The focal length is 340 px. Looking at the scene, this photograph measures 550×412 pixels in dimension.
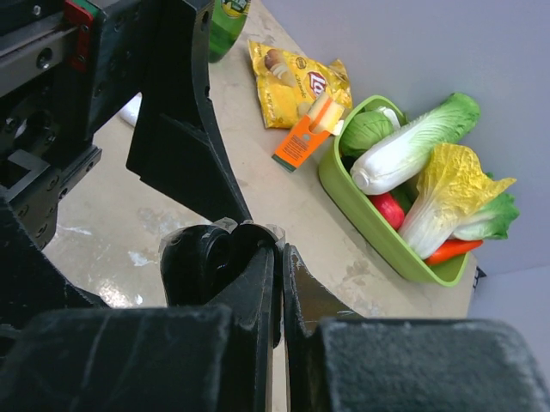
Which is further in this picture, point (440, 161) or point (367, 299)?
point (367, 299)

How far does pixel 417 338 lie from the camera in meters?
0.03

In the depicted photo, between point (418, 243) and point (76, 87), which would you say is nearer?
point (76, 87)

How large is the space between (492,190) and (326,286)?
30.0 cm

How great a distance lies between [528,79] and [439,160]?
219 millimetres

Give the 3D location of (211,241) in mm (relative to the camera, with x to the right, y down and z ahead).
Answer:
(-26, 11, 127)

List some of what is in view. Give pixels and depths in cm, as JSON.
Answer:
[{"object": "case", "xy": [193, 262], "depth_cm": 12.4}]

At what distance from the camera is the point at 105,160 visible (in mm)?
417

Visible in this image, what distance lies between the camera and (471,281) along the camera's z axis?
778mm

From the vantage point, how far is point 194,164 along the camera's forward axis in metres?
0.16

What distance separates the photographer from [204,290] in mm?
126

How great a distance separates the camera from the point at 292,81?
0.62 meters

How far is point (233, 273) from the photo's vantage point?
136mm

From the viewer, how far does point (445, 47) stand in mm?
597

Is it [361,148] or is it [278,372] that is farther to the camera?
[361,148]

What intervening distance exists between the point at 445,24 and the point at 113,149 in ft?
1.88

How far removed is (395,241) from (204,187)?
1.496 ft

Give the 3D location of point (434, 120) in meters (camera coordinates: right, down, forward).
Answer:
(0.259, -0.154, 0.570)
